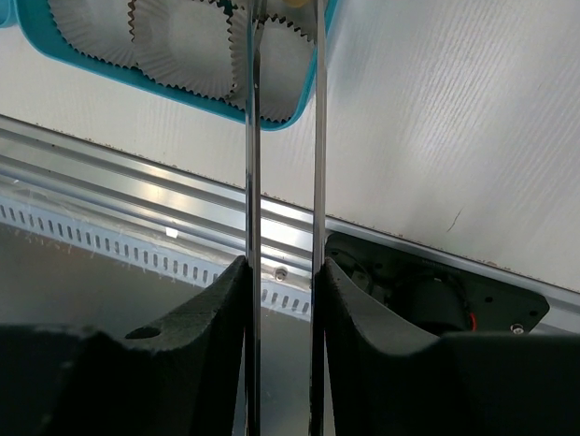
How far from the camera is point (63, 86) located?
30.3 cm

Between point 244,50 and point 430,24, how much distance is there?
11.9cm

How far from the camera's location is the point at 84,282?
430 millimetres

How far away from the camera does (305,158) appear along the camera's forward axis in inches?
11.56

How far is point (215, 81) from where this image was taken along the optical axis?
246 mm

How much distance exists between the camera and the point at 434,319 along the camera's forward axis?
0.267 metres

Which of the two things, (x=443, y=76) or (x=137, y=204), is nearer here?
(x=443, y=76)

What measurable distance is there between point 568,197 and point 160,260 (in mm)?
368

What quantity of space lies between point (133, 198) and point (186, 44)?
0.166m

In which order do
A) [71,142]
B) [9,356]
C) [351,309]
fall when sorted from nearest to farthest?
[9,356] < [351,309] < [71,142]

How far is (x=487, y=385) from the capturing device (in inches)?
1.21

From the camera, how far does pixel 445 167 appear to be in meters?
0.276

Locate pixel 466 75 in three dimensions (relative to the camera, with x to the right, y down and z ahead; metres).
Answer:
(0.117, -0.094, 0.239)

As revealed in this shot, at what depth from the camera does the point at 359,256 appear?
12.91 inches

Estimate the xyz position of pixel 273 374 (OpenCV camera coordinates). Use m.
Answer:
(-0.021, 0.194, 0.452)

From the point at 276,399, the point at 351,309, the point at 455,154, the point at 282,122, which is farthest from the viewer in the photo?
the point at 276,399

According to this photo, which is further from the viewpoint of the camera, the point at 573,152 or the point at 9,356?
the point at 573,152

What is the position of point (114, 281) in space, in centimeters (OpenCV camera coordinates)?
(-20.1, 7.2, 41.8)

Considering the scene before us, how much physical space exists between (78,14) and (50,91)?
0.277 feet

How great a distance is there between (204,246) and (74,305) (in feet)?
0.727

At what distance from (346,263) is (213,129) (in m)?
0.163

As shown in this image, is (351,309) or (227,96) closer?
(351,309)

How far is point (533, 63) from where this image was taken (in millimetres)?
228
